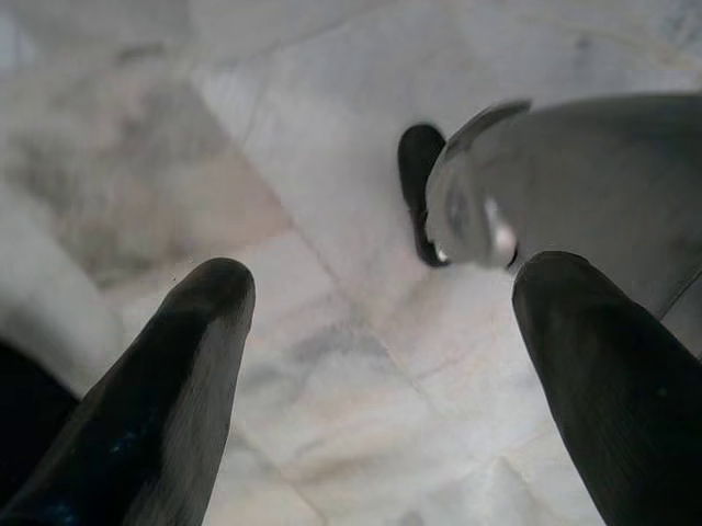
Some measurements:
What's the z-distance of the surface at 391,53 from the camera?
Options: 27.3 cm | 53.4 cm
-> 53.4 cm
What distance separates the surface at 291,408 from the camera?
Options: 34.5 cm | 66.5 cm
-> 66.5 cm
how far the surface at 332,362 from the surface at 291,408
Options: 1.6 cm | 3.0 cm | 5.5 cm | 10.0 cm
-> 10.0 cm
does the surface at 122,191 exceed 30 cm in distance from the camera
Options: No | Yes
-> Yes
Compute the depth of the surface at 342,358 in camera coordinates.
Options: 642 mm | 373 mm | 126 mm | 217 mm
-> 642 mm
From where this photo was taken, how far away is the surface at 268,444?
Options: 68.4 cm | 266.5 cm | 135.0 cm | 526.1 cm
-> 68.4 cm
